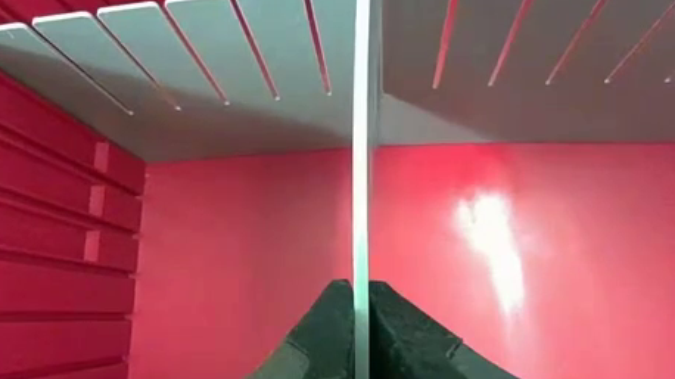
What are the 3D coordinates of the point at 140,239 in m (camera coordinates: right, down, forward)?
(-0.149, 0.038, 0.350)

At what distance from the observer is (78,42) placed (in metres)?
0.21

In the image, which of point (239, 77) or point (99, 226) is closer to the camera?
point (239, 77)

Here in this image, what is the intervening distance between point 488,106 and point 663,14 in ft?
0.31

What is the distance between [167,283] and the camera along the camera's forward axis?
1.113 feet

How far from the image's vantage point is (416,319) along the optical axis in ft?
0.27

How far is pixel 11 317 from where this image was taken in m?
0.23

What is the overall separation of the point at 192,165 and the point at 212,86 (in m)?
0.12

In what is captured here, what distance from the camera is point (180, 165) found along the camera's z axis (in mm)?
359

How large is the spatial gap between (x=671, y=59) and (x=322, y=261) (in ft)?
0.73

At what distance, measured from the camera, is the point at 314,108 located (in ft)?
0.91

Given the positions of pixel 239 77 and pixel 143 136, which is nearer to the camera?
pixel 239 77

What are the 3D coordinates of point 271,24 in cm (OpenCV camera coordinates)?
(-2.8, -7.0, 20.7)

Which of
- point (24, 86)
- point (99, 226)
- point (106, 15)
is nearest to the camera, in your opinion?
point (106, 15)

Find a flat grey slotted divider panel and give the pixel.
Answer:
(357, 142)

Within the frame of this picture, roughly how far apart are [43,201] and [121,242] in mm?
77

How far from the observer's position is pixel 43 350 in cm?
25.3

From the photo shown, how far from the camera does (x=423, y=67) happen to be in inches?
9.60
